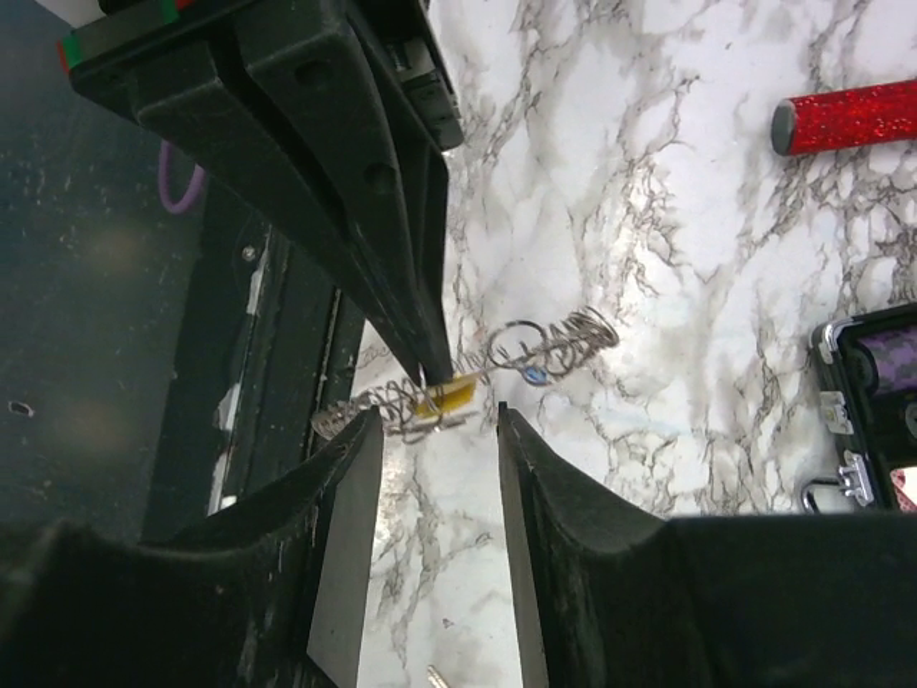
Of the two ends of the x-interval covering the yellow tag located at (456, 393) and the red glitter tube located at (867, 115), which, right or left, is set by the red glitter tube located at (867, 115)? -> right
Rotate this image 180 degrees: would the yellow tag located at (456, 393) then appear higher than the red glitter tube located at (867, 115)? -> yes
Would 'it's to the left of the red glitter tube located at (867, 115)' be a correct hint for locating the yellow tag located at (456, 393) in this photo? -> yes
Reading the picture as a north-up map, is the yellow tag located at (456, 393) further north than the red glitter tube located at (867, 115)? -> no
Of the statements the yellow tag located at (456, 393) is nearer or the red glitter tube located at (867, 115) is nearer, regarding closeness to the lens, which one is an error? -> the red glitter tube is nearer
